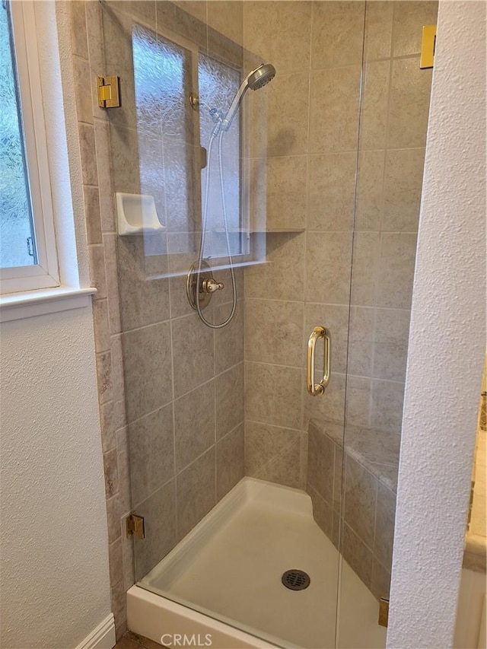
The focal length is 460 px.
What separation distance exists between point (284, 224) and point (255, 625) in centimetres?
152

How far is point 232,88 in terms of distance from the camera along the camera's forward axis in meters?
1.76

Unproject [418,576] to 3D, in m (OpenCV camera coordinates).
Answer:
(0.22, 0.32, 0.58)

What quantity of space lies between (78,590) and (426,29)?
1940mm

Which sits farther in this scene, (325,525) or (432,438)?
(325,525)

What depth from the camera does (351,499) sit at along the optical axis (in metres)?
1.68

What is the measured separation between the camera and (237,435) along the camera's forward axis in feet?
7.14

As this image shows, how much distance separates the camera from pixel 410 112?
145cm

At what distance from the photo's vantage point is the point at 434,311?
0.52m

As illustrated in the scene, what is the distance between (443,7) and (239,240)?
149 centimetres

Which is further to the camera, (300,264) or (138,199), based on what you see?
(300,264)

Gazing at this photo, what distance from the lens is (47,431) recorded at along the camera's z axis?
50.6 inches

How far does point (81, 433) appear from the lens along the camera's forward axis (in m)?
1.40

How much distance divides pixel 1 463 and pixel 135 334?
569 mm

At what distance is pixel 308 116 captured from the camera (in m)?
1.86

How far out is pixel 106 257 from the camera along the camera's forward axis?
1.43 metres

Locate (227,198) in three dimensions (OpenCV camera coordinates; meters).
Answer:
(-0.06, -0.51, 1.87)

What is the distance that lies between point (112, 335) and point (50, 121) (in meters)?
0.64

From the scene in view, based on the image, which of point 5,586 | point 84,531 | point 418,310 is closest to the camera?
point 418,310

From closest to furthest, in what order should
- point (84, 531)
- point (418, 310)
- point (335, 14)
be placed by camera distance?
1. point (418, 310)
2. point (84, 531)
3. point (335, 14)

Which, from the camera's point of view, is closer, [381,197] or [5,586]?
[5,586]

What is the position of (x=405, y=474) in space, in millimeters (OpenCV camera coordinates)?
(203, 187, 575)

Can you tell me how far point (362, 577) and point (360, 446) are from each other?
1.45 ft
